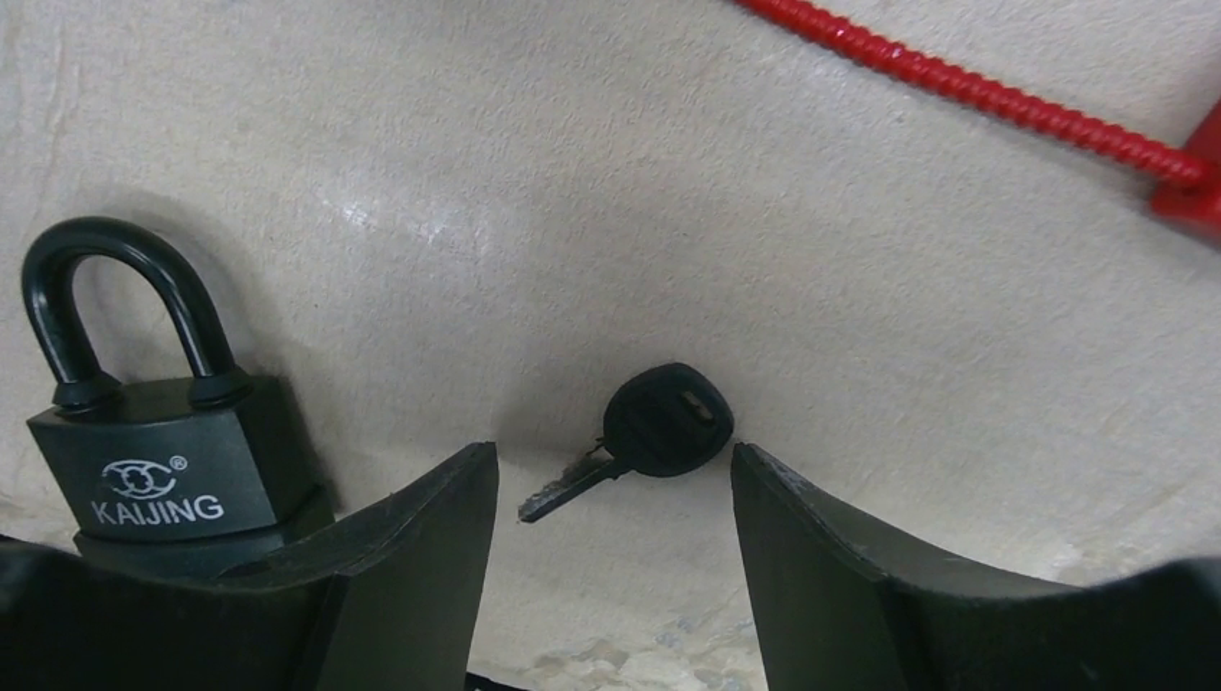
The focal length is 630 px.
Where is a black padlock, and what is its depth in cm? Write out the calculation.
Position in the image: (180, 457)
Endpoints: (36, 440), (234, 360)
Size in the image = √((234 − 36)² + (440 − 360)²) = 214 px
Real size ≈ 4.7 cm
Depth = focal length × real size ÷ size in the image = 630 × 4.7 ÷ 214 = 13.8 cm
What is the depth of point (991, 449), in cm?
14.7
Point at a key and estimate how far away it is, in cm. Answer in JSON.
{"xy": [667, 418], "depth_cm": 14.5}
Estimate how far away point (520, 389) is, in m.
0.149
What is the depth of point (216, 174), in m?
0.132
